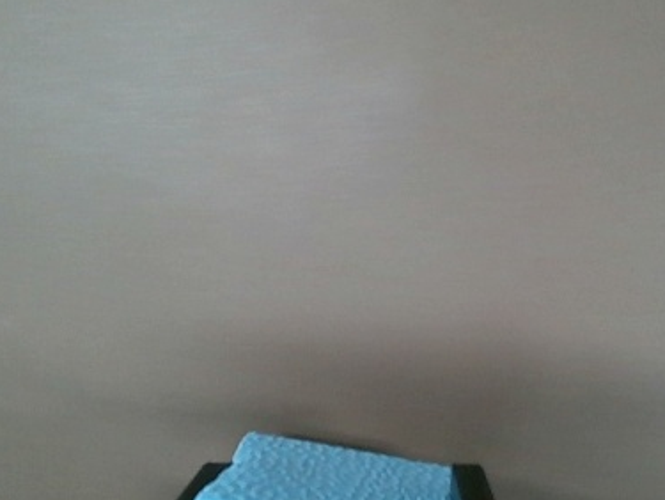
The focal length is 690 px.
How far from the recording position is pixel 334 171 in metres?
0.200

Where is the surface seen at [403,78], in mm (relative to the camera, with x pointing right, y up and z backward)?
(21, 50, -198)

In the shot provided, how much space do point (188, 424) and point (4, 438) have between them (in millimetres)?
54

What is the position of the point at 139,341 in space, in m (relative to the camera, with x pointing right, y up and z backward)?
(-0.056, -0.026, -0.204)

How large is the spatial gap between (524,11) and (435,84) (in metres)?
0.034

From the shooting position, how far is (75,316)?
20.5 cm

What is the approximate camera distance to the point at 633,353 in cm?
19.4

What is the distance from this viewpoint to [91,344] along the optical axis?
205 millimetres

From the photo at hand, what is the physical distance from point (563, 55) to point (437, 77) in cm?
3.7

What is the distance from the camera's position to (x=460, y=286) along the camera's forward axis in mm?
197

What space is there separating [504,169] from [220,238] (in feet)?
0.277

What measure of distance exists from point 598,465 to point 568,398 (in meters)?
0.022

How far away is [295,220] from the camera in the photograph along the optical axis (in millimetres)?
201

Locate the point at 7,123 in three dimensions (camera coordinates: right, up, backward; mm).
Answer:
(-93, 37, -206)

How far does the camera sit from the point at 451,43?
0.197 metres

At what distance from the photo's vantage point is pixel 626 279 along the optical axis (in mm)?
194

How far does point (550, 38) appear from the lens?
7.65 inches

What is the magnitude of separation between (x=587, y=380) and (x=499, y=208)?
0.186 feet
